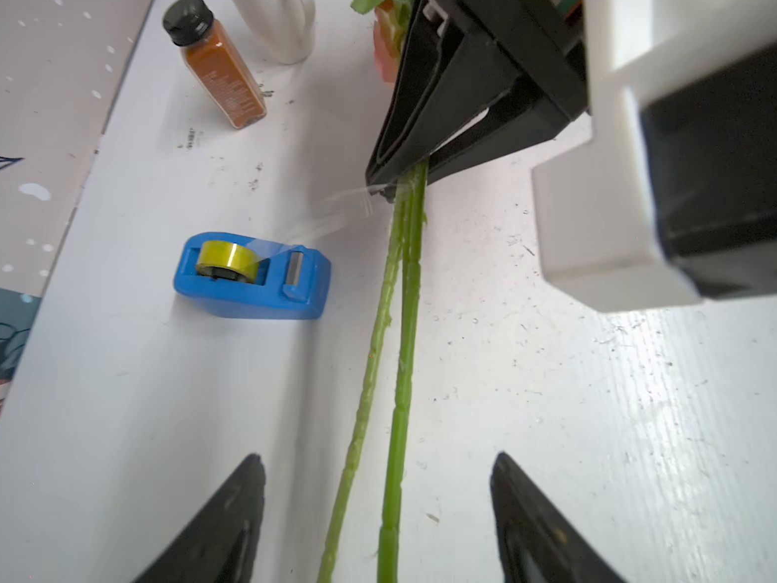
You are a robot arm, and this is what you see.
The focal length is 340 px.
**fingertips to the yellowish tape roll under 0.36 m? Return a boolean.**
true

